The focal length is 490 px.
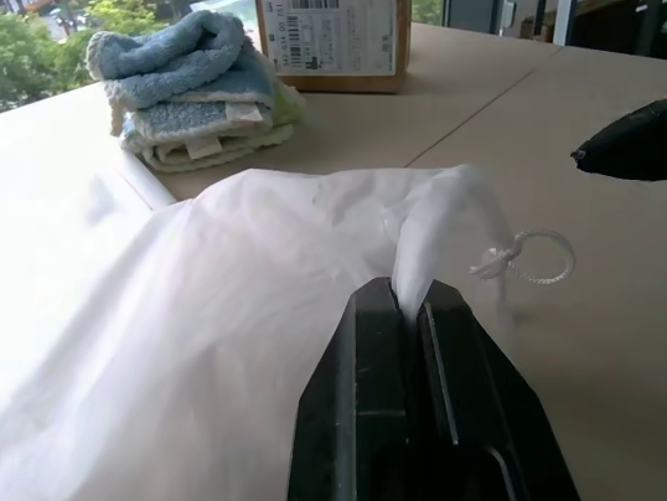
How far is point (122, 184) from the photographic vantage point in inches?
12.78

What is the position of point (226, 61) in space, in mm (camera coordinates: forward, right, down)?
(346, -74, -132)

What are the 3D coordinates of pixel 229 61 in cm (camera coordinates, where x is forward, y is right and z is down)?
(34.9, -7.2, -13.3)

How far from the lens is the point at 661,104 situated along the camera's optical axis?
13.7 cm

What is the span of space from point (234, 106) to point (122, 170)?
88mm

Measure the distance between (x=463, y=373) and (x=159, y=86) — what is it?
0.330 m

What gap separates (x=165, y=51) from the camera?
1.115 ft

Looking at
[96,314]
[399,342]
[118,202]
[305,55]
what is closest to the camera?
[399,342]

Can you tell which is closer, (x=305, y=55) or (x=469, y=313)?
(x=469, y=313)

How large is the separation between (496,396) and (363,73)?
1.395 ft

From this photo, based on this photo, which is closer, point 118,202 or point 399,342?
point 399,342

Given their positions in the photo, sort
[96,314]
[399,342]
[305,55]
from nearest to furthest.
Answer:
[399,342] → [96,314] → [305,55]

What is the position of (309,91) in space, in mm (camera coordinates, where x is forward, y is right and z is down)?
(464, -22, -150)

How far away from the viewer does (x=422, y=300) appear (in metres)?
0.078

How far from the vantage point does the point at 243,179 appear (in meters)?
0.159

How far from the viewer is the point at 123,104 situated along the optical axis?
33.6cm

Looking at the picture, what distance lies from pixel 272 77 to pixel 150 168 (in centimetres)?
11.5

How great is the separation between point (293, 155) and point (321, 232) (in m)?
0.251

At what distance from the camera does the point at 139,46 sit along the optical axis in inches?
13.70

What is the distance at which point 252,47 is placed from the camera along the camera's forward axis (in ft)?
1.282

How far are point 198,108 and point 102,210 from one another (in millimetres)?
96

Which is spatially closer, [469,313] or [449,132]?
[469,313]

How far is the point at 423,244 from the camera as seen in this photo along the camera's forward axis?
8.5 cm
